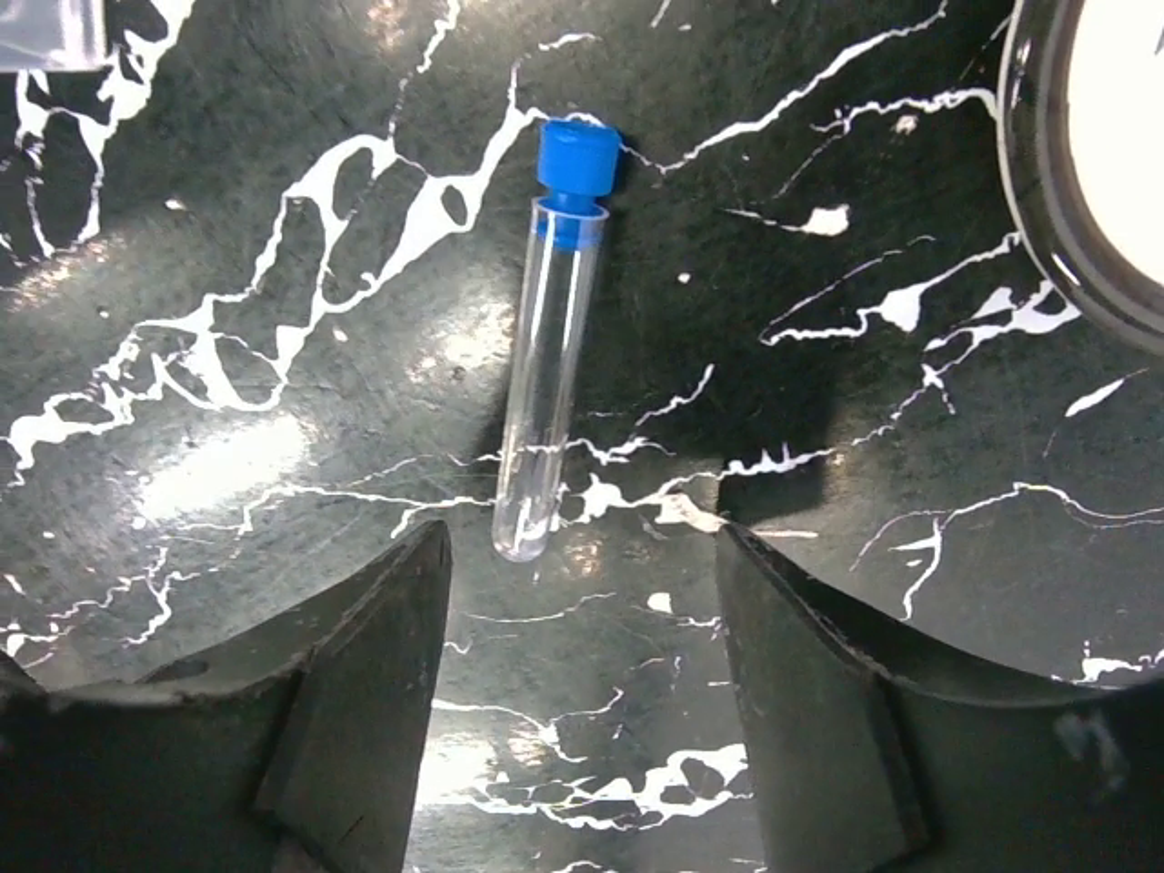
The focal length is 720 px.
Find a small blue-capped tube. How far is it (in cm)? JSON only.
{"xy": [579, 153], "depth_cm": 11.1}
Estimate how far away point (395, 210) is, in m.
0.131
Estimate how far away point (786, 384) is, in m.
0.136
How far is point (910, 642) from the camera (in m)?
0.084
